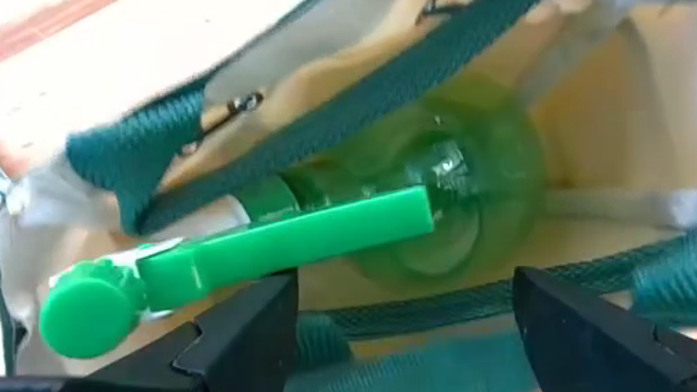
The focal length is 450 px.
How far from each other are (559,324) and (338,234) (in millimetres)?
50

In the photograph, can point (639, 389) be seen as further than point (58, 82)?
No

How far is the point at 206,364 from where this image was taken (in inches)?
2.35

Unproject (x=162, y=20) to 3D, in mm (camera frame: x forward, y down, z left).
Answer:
(239, -92, 97)

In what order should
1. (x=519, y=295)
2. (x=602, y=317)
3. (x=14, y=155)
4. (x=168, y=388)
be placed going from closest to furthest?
1. (x=168, y=388)
2. (x=602, y=317)
3. (x=519, y=295)
4. (x=14, y=155)

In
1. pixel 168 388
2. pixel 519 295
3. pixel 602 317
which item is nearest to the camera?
pixel 168 388

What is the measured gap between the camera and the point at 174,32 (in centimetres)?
24.0

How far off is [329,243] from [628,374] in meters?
0.064

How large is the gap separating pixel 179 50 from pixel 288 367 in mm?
199

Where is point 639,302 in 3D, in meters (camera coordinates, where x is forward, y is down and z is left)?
(0.113, 0.028, -0.076)

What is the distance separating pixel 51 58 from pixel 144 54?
4.7 cm

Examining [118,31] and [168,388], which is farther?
[118,31]

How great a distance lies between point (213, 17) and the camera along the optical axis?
0.241 m

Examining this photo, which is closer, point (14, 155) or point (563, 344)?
point (563, 344)

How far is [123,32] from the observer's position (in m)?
0.238

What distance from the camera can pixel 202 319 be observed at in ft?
0.244

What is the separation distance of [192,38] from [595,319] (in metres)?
0.233

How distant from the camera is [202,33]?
0.241 metres

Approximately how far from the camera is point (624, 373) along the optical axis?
6.4cm

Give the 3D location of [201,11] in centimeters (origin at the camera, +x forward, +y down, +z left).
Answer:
(24.1, -9.7, 7.8)

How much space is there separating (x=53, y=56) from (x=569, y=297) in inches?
10.41

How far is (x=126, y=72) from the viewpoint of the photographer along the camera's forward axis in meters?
0.238

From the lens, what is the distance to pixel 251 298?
83 millimetres
